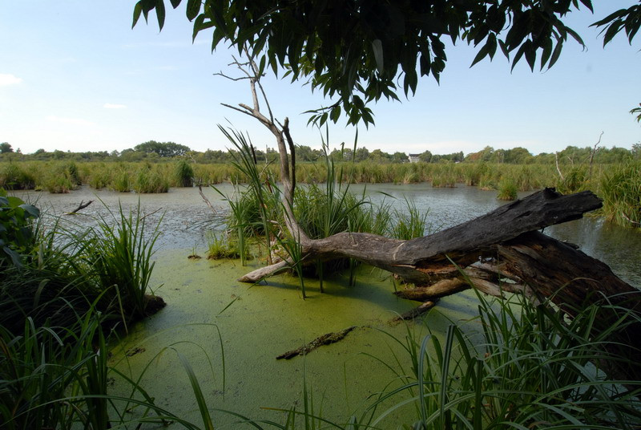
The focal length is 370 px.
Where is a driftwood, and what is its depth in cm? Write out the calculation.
Location: (316, 343)
Edges: (276, 359), (356, 327)
Apparent size = sqrt((356 - 276)^2 + (359 - 327)^2) = 86 px
True size: about 59.5 cm
Depth = focal length * true size / apparent size = 370 * 59.5 / 86 = 256.0 cm
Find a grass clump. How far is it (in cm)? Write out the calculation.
Location: (125, 260)
Edges: (119, 207), (135, 318)
Apparent size = sqrt((135 - 119)^2 + (318 - 207)^2) = 112 px
True size: about 84.7 cm
Depth = focal length * true size / apparent size = 370 * 84.7 / 112 = 279.8 cm
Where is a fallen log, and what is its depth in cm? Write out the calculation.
Location: (444, 243)
Edges: (239, 278), (601, 204)
Apparent size = sqrt((601 - 239)^2 + (278 - 204)^2) = 369 px
True size: about 236.9 cm
Depth = focal length * true size / apparent size = 370 * 236.9 / 369 = 237.5 cm
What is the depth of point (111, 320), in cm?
278.5
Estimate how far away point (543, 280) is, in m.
2.002
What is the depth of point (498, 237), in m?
2.126
